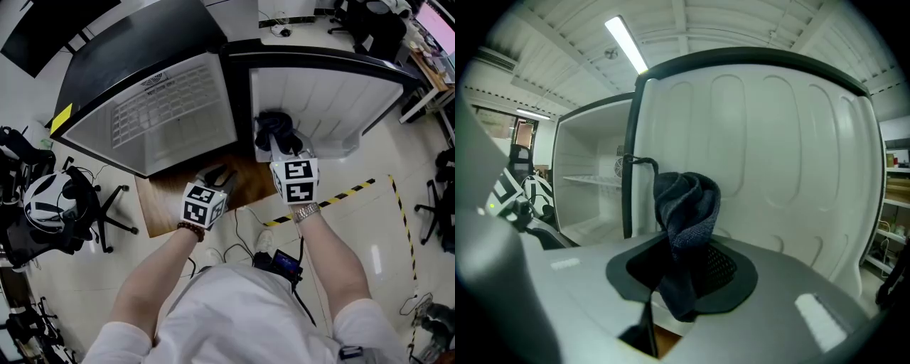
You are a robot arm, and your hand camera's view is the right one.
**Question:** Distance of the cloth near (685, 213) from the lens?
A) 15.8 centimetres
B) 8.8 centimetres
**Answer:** B

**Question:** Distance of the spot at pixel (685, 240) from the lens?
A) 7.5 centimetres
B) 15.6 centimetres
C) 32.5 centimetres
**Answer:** A

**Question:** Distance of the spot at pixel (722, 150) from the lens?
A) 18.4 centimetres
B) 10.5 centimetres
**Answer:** B

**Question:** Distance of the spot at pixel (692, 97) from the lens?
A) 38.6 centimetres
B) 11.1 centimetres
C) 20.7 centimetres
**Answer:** B

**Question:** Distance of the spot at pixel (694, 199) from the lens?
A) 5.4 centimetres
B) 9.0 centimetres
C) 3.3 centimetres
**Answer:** B

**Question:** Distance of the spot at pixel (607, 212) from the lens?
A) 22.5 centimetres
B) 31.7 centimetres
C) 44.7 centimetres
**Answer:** C

